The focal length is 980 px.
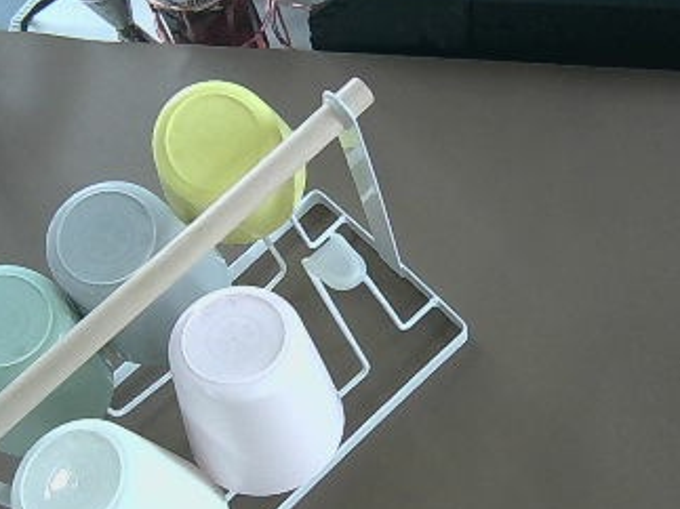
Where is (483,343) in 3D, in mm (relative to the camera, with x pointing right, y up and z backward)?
(82, -51, -554)

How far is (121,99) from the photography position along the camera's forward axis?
0.663 m

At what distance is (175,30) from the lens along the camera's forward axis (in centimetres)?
69.8

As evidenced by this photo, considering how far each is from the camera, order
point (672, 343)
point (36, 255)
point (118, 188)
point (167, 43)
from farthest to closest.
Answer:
point (167, 43) > point (36, 255) > point (672, 343) > point (118, 188)

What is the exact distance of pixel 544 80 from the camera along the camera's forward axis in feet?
2.030

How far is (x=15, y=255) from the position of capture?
2.053 feet

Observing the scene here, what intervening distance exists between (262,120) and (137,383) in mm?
202

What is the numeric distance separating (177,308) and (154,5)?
0.309 metres

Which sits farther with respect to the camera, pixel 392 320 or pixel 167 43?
pixel 167 43

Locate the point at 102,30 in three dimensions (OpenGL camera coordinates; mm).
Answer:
(-178, 167, -770)

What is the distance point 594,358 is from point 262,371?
22.5 centimetres

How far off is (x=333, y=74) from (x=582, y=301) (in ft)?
0.722

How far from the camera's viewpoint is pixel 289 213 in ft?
1.716

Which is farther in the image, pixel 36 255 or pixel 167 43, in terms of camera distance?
pixel 167 43

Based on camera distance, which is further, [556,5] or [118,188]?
[556,5]

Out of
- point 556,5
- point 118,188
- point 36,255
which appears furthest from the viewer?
point 36,255

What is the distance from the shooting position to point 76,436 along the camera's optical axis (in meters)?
0.399

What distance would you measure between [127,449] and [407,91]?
12.77 inches

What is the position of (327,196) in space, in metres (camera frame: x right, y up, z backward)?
(-0.007, 0.035, -0.607)

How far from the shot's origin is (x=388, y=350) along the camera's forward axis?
22.08 inches

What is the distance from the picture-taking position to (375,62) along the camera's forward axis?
64.4 cm

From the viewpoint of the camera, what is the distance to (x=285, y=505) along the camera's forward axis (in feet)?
1.736

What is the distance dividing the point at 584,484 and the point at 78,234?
0.287 metres
